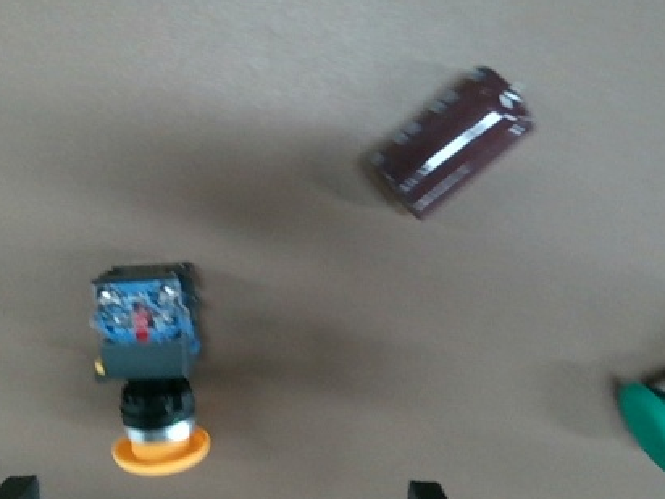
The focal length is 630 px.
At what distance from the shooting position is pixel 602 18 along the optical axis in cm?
23.5

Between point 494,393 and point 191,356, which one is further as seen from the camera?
point 494,393

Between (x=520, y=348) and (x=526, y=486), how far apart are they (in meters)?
0.065

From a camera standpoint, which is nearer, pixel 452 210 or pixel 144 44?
pixel 144 44

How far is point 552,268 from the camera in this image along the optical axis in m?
0.255

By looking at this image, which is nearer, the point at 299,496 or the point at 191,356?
the point at 191,356

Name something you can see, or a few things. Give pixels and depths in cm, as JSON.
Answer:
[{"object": "cap", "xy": [454, 142], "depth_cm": 22.1}]

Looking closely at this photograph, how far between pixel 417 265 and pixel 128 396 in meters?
0.124

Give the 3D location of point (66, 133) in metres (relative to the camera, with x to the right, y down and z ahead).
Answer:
(-0.102, -0.045, 0.233)

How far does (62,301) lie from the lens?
0.813ft

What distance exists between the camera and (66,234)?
0.242 metres

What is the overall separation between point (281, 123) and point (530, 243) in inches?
4.22

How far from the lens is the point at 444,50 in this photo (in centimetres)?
23.4

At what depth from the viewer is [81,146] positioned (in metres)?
0.234

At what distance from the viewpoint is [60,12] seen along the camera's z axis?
0.731 feet

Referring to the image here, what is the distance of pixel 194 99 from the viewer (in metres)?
0.233

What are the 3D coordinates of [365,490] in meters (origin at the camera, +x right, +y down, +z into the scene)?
(0.014, 0.106, 0.274)

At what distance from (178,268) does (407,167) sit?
94 mm
